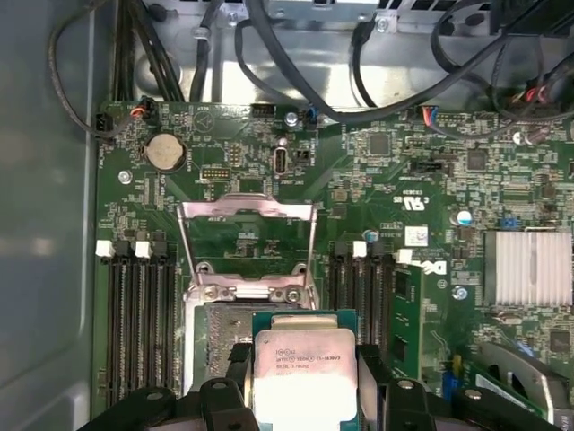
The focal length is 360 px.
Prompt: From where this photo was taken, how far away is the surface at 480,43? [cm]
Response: 22 cm, roughly.

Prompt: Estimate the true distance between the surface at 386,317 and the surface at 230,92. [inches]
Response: Roughly 6 in.

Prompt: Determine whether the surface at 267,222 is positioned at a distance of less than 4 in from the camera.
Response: No

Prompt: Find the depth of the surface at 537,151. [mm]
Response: Roughly 210 mm from the viewpoint.

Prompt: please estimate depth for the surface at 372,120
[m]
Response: Roughly 0.21 m.

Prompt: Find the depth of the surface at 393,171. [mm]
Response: 207 mm from the camera.

